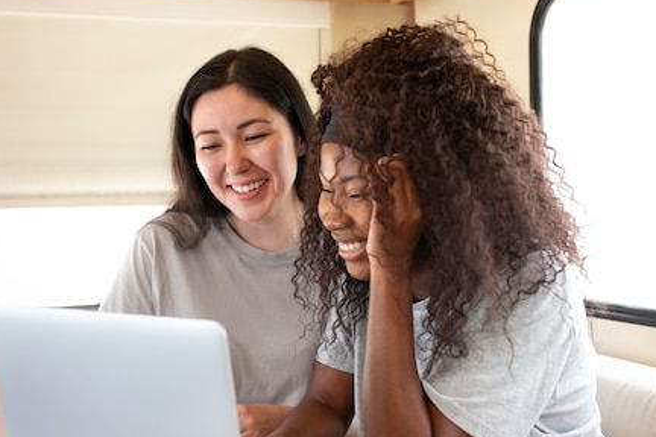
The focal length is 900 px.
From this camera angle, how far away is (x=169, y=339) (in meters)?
1.04

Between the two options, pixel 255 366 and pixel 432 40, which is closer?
pixel 432 40

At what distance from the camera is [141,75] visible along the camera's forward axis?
345 cm

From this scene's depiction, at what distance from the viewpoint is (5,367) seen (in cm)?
129

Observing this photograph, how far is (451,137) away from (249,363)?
84 centimetres

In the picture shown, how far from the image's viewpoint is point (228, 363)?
1008mm

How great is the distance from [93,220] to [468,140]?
249cm

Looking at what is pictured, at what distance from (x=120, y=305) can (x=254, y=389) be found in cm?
37

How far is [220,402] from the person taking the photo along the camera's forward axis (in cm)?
102

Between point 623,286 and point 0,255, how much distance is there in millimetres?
2312

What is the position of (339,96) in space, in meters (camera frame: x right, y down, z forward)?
(0.02, -0.21, 1.58)

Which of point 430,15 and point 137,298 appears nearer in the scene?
point 137,298

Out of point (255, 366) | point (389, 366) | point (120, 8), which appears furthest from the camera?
point (120, 8)

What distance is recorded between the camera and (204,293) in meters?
2.10

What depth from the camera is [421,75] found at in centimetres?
153

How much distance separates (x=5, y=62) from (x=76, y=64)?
0.26m

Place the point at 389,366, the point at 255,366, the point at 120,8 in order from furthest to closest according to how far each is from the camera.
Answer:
the point at 120,8, the point at 255,366, the point at 389,366

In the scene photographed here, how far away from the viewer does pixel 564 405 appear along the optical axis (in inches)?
60.5

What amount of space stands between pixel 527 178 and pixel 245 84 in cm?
75

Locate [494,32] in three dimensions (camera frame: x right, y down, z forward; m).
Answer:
(0.58, -0.64, 3.15)

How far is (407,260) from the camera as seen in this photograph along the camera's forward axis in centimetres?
149

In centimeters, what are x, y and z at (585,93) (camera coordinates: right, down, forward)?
(83, -40, 292)

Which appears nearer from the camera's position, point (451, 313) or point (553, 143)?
point (451, 313)
